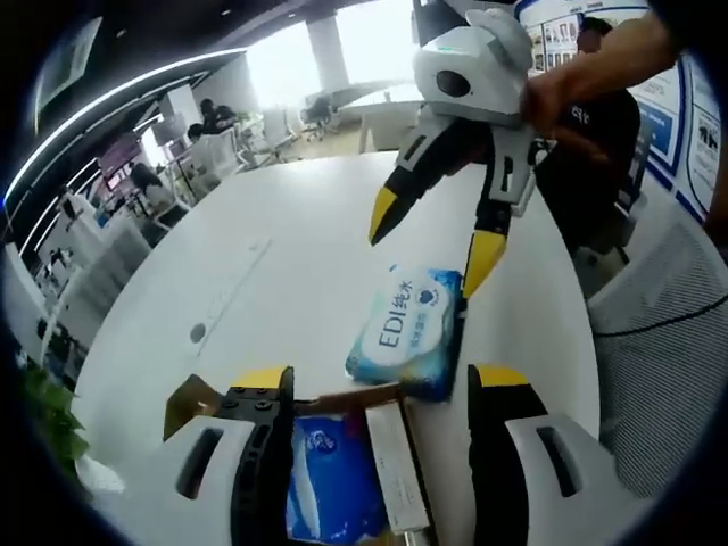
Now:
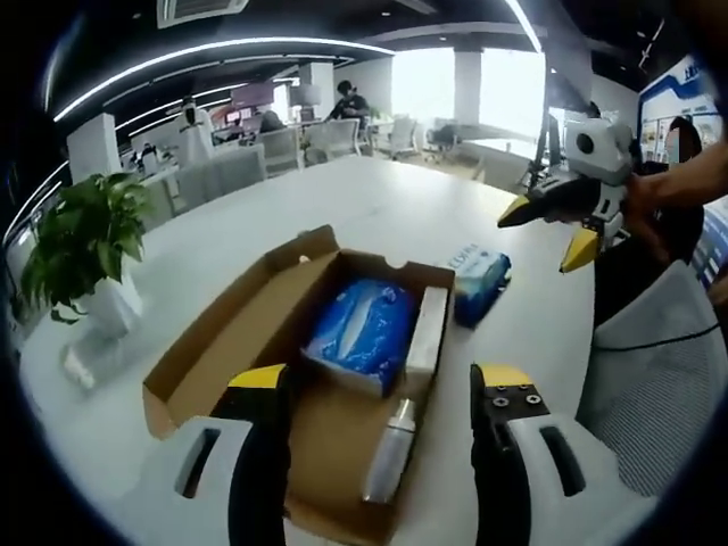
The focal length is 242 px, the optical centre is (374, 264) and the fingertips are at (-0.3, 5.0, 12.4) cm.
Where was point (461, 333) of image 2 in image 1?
[436, 409]
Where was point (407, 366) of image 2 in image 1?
[394, 530]
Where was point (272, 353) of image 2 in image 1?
out of view
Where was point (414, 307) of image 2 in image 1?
[363, 445]
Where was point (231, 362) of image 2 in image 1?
out of view
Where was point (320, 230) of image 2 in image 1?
[191, 380]
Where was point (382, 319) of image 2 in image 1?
[332, 476]
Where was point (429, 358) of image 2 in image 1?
[413, 509]
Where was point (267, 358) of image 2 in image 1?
out of view
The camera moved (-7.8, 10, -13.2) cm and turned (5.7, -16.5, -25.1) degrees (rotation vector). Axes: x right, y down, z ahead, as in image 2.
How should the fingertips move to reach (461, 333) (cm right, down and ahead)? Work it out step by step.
Match in image 1: (436, 409)
Lens distortion: too large to triangulate
Estimated depth ≈ 30.8 cm
Right of the camera ≈ 12.0 cm
Down from the camera ≈ 9.6 cm
From the fingertips = (right, down, depth) − fingertips = (12.0, 9.6, 30.8) − (-0.3, 5.0, 12.4) = (12.3, 4.6, 18.4) cm
Would closing now pinch that exact spot? no
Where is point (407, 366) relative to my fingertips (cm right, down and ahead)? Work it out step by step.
Match in image 1: (394, 530)
Lens distortion: too large to triangulate
Estimated depth ≈ 20.7 cm
Right of the camera ≈ 3.1 cm
Down from the camera ≈ 9.4 cm
From the fingertips = (right, down, depth) − fingertips = (3.1, 9.4, 20.7) − (-0.3, 5.0, 12.4) = (3.4, 4.4, 8.3) cm
Would closing now pinch that exact spot? no
